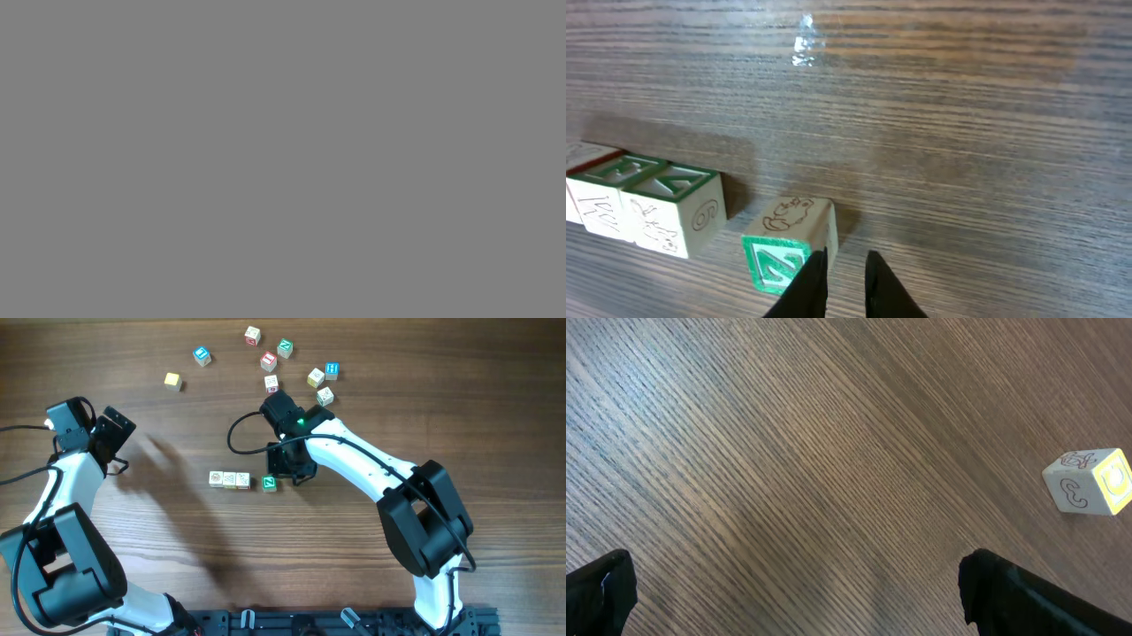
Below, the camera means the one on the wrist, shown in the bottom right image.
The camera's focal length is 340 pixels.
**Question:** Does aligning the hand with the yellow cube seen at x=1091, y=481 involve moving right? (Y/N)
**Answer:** Y

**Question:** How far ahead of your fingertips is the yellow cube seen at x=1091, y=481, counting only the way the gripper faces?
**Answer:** ~9.6 cm

